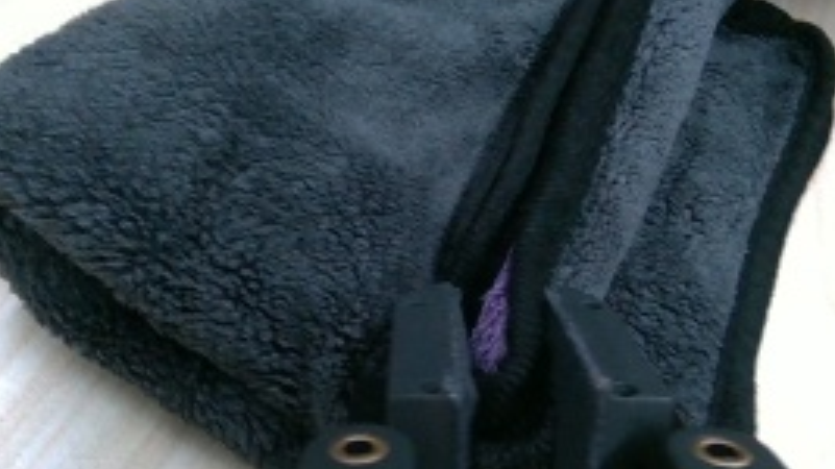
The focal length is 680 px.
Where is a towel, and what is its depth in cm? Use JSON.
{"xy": [389, 107], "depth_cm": 13.6}
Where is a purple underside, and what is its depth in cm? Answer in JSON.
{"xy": [489, 326], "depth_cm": 10.3}
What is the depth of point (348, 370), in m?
0.10
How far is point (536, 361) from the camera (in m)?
0.10
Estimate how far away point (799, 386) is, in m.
0.17
